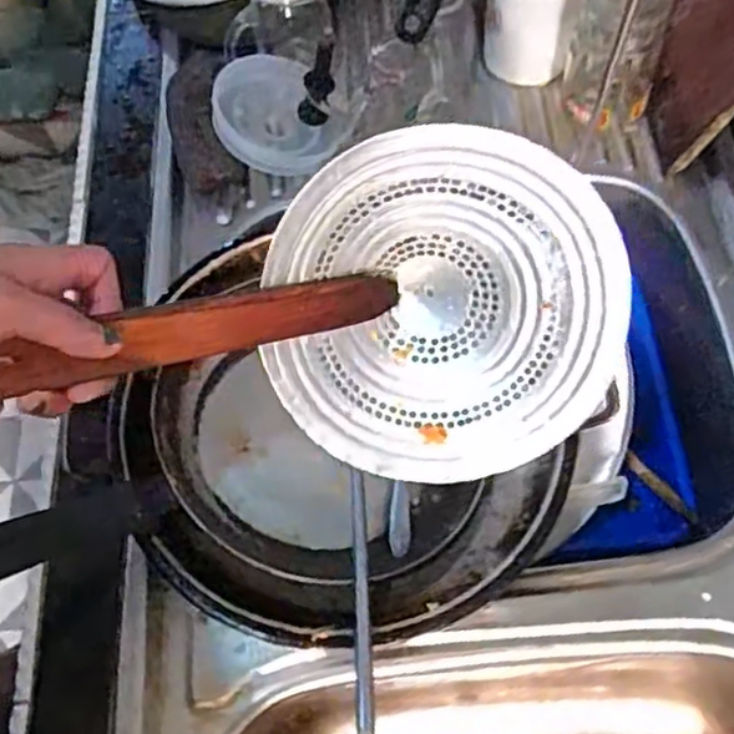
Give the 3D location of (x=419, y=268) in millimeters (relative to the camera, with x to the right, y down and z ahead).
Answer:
(31, -58, 469)

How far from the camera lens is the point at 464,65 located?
2.412 feet

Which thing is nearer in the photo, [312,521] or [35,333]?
[35,333]

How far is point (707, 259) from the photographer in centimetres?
63.3

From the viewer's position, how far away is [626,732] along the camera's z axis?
1.987 feet

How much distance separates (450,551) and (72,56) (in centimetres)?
148.5

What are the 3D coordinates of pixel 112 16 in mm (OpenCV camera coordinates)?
(-258, -355, 802)

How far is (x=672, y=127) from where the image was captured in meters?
0.663

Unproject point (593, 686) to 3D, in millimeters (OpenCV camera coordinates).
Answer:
(170, 239, 598)

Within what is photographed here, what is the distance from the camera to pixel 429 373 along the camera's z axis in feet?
1.588

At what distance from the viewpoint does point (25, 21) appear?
1.618 m

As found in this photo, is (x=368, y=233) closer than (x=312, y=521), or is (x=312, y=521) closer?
(x=368, y=233)

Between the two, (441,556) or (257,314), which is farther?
(441,556)

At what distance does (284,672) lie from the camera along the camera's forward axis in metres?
0.518

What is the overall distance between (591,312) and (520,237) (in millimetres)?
58

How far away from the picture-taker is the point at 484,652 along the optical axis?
1.721ft

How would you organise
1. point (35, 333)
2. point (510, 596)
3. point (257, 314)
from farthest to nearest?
1. point (510, 596)
2. point (257, 314)
3. point (35, 333)

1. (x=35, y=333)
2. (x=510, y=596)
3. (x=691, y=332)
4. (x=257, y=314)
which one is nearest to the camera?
(x=35, y=333)

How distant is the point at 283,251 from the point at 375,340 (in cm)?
8.6

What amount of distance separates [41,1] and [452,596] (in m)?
1.559

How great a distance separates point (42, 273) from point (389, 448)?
0.714 feet

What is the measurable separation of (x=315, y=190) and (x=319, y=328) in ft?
0.255

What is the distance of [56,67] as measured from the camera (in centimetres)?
164.9
